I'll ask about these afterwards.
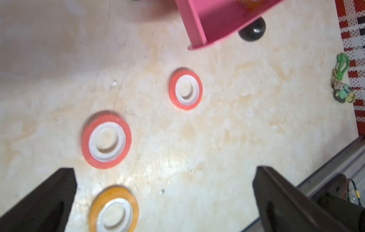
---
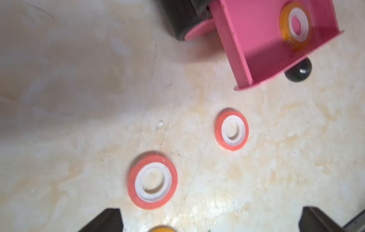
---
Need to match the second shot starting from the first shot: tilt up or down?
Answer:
up
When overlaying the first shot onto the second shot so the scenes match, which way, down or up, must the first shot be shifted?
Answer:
down
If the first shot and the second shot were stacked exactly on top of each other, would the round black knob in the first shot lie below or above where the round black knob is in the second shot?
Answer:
above
